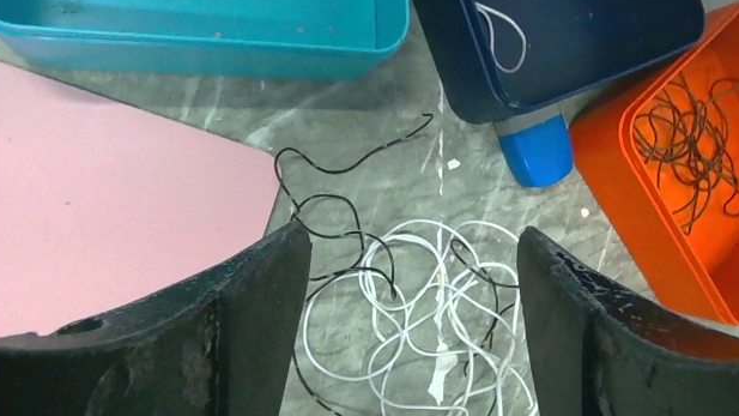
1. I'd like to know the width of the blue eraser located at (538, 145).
About 4.5 centimetres.
